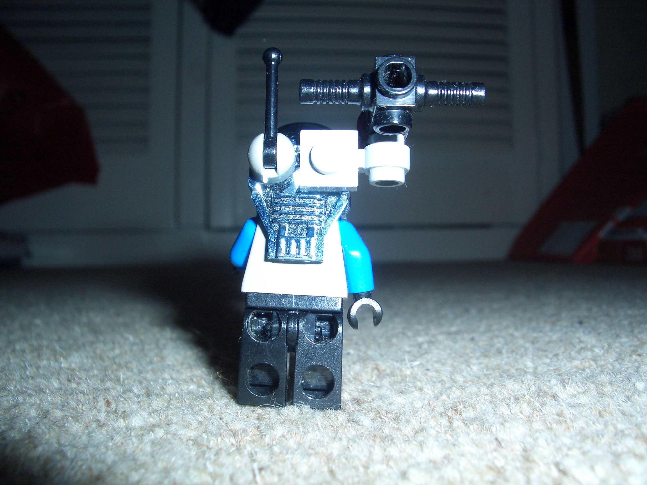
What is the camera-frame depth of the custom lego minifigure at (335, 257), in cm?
9.7
